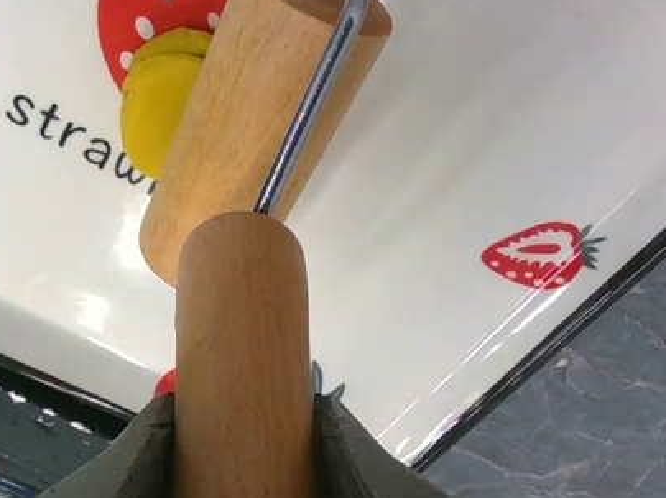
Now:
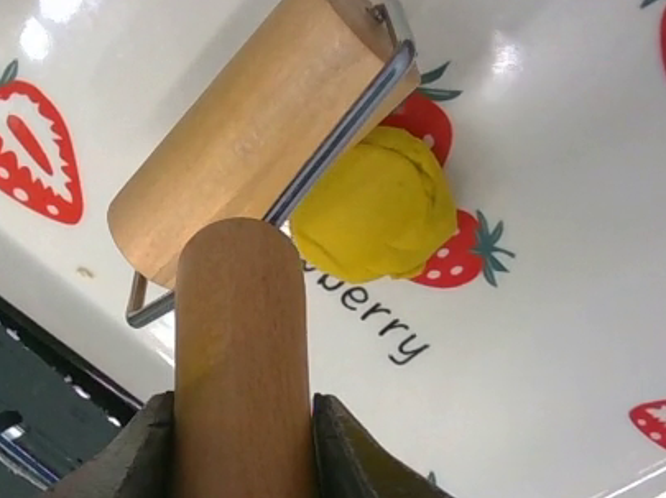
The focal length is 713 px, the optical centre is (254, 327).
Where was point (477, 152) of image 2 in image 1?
hidden
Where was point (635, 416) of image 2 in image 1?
[488, 259]
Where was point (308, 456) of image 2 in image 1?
on the gripper
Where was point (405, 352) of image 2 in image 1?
hidden
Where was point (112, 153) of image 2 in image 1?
out of view
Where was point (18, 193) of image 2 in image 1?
out of view
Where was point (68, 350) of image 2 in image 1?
out of view
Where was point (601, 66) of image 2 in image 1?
out of view
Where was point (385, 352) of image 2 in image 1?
hidden
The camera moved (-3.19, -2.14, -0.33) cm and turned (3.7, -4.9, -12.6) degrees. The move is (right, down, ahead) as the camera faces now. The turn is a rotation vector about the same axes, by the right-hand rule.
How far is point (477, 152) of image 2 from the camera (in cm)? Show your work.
Match in image 1: hidden, so can't triangulate
Depth ≈ 23.9 cm
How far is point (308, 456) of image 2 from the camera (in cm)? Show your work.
Match in image 1: it moves with the camera, so can't triangulate
Depth ≈ 12.1 cm
